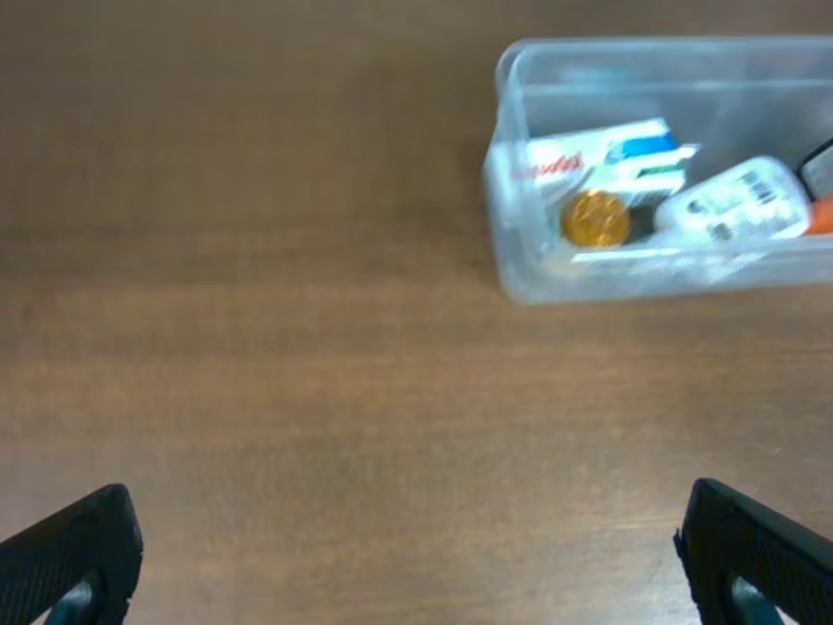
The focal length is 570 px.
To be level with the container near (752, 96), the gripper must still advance 0.33 m.
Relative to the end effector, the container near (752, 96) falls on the right.
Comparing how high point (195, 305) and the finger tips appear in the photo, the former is higher.
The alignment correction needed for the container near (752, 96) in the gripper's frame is 0.22 m right and 0.04 m up.
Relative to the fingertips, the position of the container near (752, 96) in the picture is higher.
